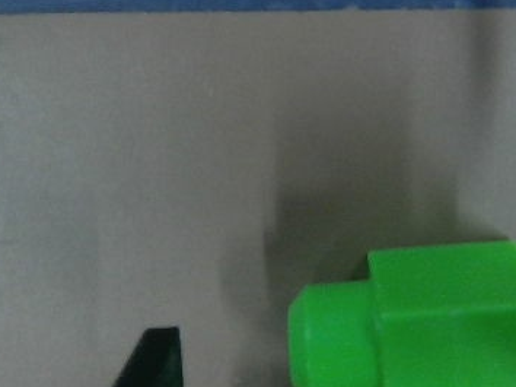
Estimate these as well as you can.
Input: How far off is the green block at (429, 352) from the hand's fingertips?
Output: The gap is 2.0 centimetres.
